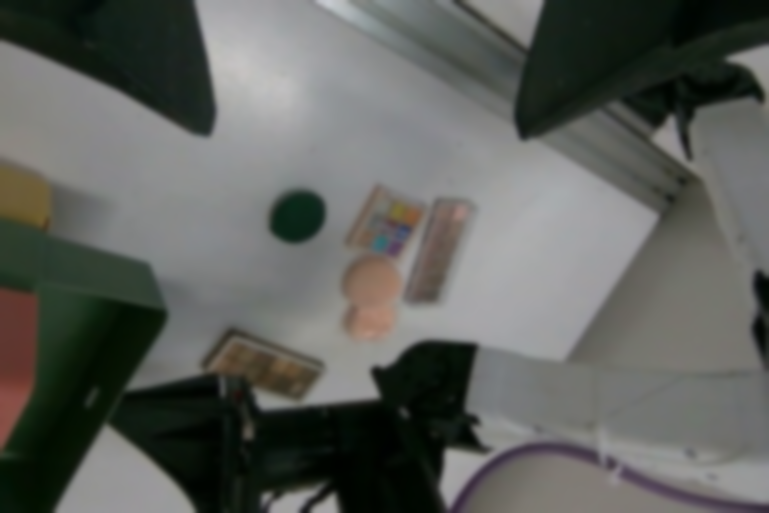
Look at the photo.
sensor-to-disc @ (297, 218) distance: 19.1 inches
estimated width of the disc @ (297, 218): 2.1 inches
